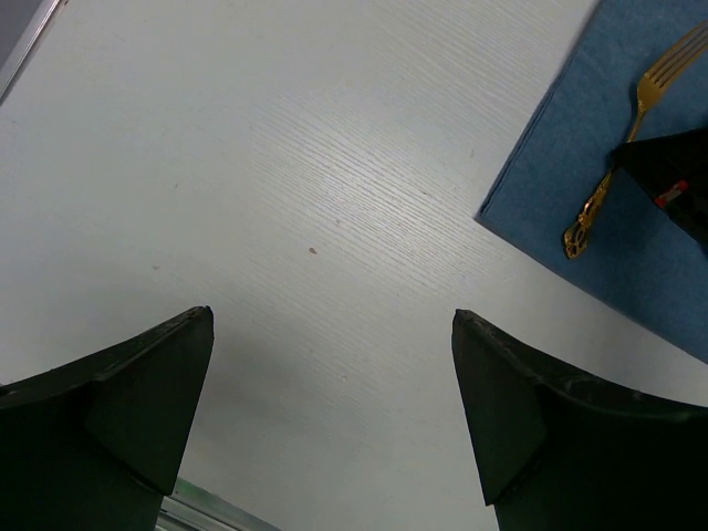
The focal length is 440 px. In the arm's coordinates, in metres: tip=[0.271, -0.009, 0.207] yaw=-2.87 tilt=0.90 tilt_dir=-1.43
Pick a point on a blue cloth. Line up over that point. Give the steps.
Blue cloth: pixel (643, 266)
Where the gripper would land: (301, 292)
Gap right in the image: about 0.294 m
Gap up in the image: about 0.022 m
Image right, in the arm's axes = (cos(yaw), sin(yaw)) = (cos(-2.87), sin(-2.87)) = (-0.963, -0.268)
Image up, in the arm's axes = (-sin(yaw), cos(yaw)) = (0.268, -0.963)
Move = gap right * image right + gap up * image up = 0.294 * (-0.963, -0.268) + 0.022 * (0.268, -0.963) = (-0.277, -0.100) m
New position = tip + move = (0.271, -0.009) + (-0.277, -0.100) = (-0.006, -0.109) m
Distance to move = sqrt((-0.277)^2 + (-0.100)^2) = 0.294 m
Lined up before the move (within 0.02 m)? 0.294 >= 0.02, so no
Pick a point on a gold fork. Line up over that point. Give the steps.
Gold fork: pixel (684, 52)
Where the gripper would land: (301, 292)
Gap right in the image: about 0.323 m
Gap up in the image: about 0.205 m
Image right, in the arm's axes = (cos(yaw), sin(yaw)) = (cos(-2.87), sin(-2.87)) = (-0.963, -0.268)
Image up, in the arm's axes = (-sin(yaw), cos(yaw)) = (0.268, -0.963)
Move = gap right * image right + gap up * image up = 0.323 * (-0.963, -0.268) + 0.205 * (0.268, -0.963) = (-0.256, -0.284) m
New position = tip + move = (0.271, -0.009) + (-0.256, -0.284) = (0.015, -0.293) m
Distance to move = sqrt((-0.256)^2 + (-0.284)^2) = 0.382 m
Lined up before the move (within 0.02 m)? 0.382 >= 0.02, so no
